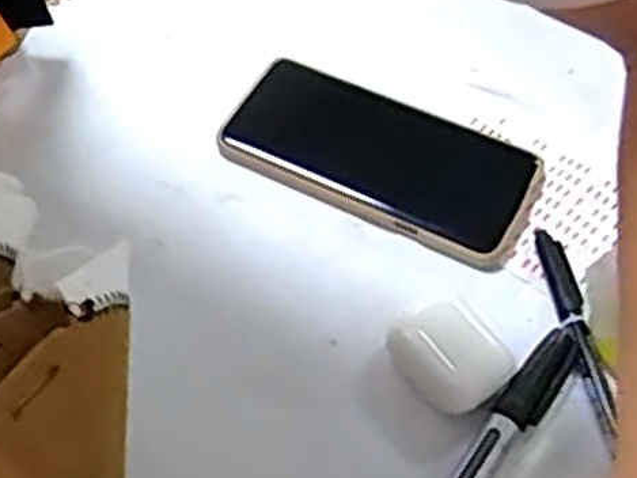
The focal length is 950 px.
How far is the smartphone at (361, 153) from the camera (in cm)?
50.5
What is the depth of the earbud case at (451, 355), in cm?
42.9
